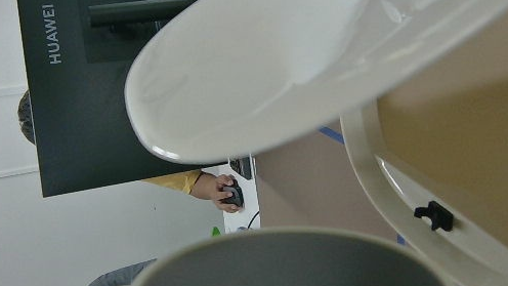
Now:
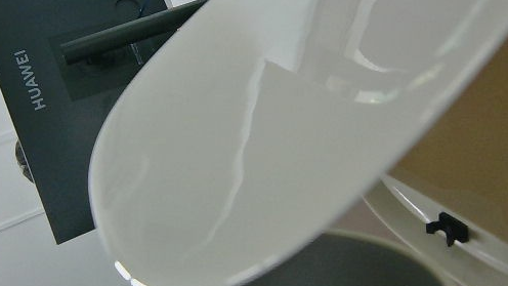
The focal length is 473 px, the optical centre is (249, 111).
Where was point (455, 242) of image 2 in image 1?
[439, 229]
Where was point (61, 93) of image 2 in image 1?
[79, 53]
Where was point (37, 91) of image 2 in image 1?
[56, 46]
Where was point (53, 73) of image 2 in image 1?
[75, 32]
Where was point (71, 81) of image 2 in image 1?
[90, 44]
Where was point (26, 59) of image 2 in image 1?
[52, 14]
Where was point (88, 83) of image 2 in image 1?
[106, 49]
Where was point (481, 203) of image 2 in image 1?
[470, 199]
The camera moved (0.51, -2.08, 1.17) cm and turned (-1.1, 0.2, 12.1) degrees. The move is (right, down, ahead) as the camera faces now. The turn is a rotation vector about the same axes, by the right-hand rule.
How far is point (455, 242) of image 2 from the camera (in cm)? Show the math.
Same point in image 1: (439, 229)
Lens distortion: small
Corrected for the turn = (439, 229) rotated by (1.1, -0.2, -12.1) degrees = (456, 177)
Shift in y = 177 - 242 = -65 px
Pixels from centre = 177 - 111 = 66 px
Depth = (focal length × move down - pixels from centre × move ahead) / shift = (473 × (-2.08) - 66 × 1.17) / (-65) = (-983.84 - 77.22) / (-65) = -1061.06 / (-65) = 16.3 cm
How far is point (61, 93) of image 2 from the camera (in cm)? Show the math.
Same point in image 1: (79, 53)
Lens distortion: small
Corrected for the turn = (79, 53) rotated by (1.1, -0.2, -12.1) degrees = (67, 81)
Shift in y = 81 - 93 = -12 px
Pixels from centre = 81 - 111 = -30 px
Depth = (focal length × move down - pixels from centre × move ahead) / shift = (473 × (-2.08) - (-30) × 1.17) / (-12) = (-983.84 - (-35.1)) / (-12) = -948.74 / (-12) = 79.1 cm
